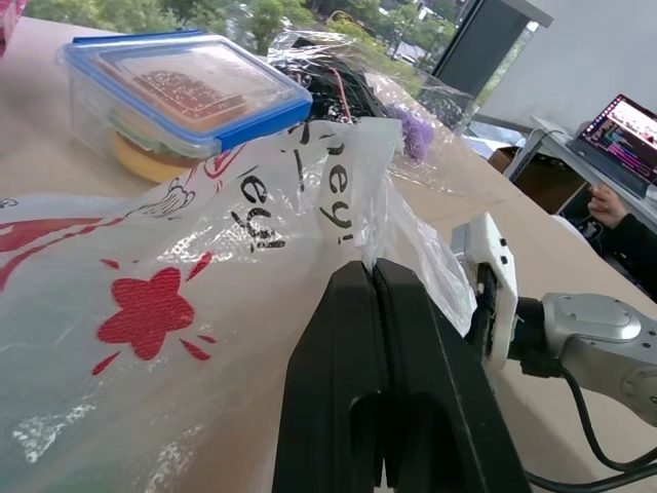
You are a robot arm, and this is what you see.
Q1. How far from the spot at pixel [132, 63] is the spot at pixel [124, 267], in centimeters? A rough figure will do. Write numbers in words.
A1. twenty-five centimetres

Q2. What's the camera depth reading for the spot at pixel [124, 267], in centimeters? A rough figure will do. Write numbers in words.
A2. eleven centimetres

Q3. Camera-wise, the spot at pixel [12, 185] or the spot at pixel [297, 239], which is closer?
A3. the spot at pixel [297, 239]

